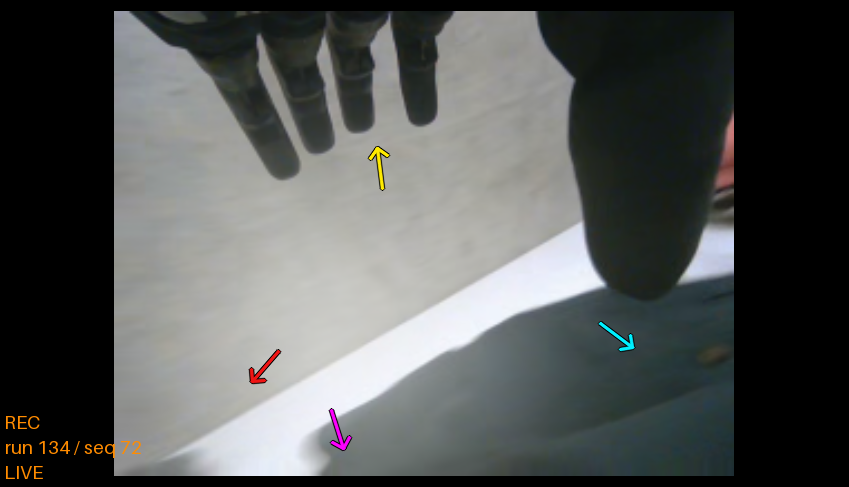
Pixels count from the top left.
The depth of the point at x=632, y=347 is 359 millimetres.
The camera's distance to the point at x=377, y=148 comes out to 684 millimetres.
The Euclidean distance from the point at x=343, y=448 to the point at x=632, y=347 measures 295 millimetres.
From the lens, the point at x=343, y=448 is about 367 millimetres away.
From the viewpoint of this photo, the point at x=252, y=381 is 607 millimetres away.
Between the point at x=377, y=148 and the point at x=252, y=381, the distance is 446 millimetres.
